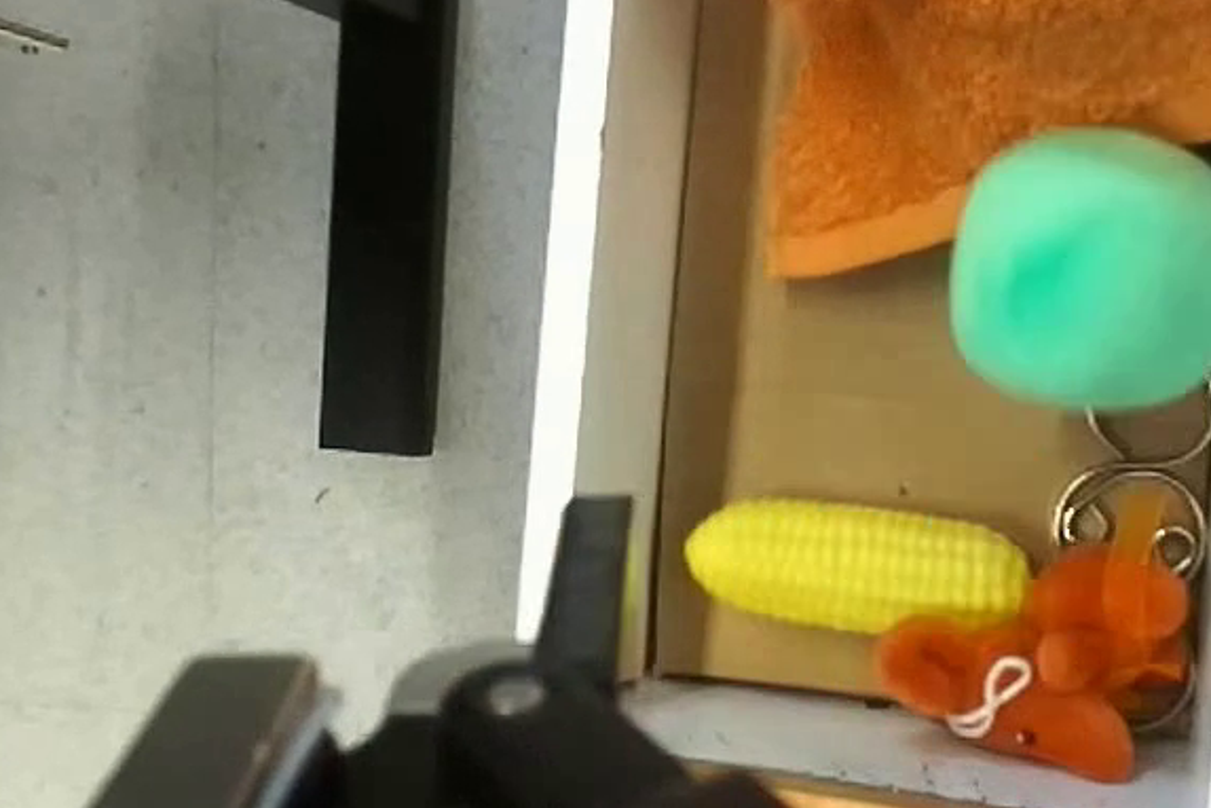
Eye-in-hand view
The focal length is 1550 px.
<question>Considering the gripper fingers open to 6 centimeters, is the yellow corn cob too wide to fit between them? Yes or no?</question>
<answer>No.</answer>
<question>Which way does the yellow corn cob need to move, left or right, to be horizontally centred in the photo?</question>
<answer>left</answer>
